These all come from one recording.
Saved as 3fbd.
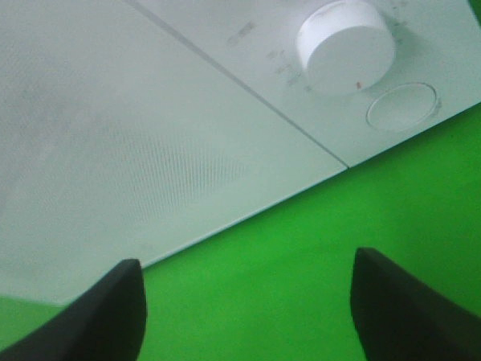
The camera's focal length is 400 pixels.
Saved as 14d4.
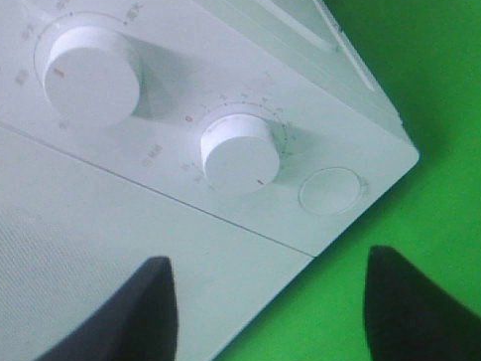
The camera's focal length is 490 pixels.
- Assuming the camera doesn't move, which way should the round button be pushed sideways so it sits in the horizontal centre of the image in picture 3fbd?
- left
